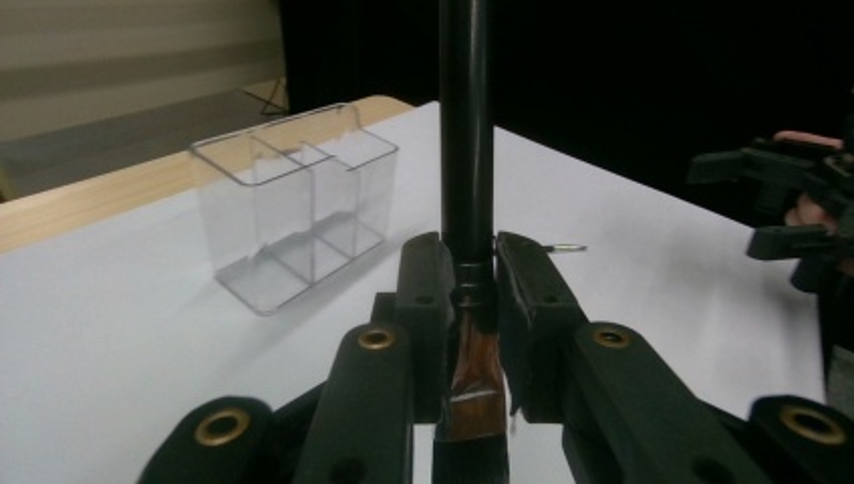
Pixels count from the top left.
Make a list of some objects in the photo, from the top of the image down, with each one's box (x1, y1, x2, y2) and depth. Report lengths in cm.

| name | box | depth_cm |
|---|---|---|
| clear plastic organizer | [189, 105, 397, 315] | 25.0 |
| thin brush | [433, 298, 510, 484] | 10.6 |

